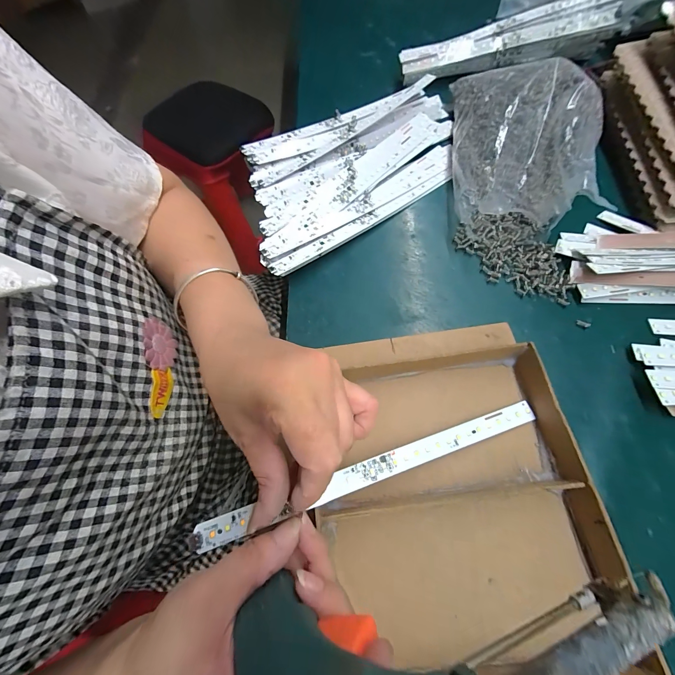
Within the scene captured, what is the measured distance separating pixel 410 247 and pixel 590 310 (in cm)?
19.3

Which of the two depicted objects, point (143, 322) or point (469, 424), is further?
point (469, 424)

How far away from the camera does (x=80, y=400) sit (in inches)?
6.28

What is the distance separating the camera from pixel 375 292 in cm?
33.2

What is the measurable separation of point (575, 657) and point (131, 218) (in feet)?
1.157

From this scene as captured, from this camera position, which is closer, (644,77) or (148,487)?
(148,487)

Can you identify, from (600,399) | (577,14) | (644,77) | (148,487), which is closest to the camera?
(148,487)

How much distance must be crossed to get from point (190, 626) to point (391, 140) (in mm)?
494

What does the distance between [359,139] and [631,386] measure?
16.38 inches

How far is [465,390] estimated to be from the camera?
0.277 meters

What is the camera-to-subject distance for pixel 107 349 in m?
0.184

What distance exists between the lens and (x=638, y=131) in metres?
0.337

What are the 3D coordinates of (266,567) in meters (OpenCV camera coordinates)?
(-0.037, 0.120, 0.156)

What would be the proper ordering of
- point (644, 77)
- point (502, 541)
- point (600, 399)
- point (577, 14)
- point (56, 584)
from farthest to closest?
point (577, 14), point (644, 77), point (600, 399), point (502, 541), point (56, 584)

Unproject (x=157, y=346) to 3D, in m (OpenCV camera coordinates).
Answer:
(-0.134, 0.007, 0.221)

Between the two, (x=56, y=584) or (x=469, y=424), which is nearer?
(x=56, y=584)

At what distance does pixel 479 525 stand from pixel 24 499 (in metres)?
0.290

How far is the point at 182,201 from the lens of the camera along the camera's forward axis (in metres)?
0.278

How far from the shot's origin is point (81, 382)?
0.528 ft

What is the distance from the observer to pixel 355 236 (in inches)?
13.96

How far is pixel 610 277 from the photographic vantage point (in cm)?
29.3

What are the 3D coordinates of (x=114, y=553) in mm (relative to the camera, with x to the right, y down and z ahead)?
(-142, 137, 189)

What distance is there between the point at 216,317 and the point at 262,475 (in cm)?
10.7
